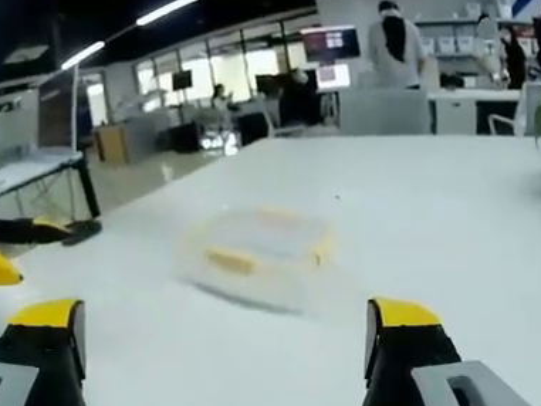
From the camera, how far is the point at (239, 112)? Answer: 4.66 metres
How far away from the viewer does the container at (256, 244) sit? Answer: 0.46 metres
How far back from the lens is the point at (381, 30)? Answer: 2.09 metres
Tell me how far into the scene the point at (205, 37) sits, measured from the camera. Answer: 5.09 metres
